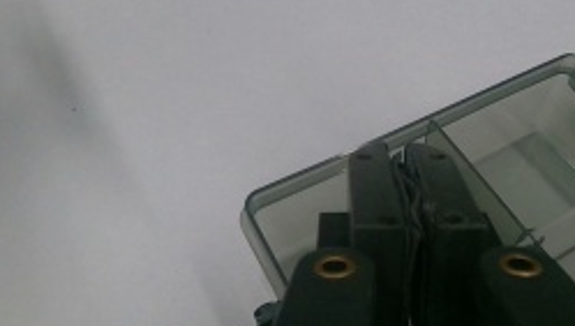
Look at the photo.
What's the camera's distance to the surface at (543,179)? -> About 18.6 centimetres.
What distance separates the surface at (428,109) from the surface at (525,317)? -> About 16.3 centimetres.
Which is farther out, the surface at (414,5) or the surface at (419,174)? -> The surface at (414,5).
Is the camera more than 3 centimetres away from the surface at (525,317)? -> Yes.
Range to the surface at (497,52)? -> About 22.9 centimetres.
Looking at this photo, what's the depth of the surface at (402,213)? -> About 8.2 centimetres.
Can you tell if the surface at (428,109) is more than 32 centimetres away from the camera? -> No.
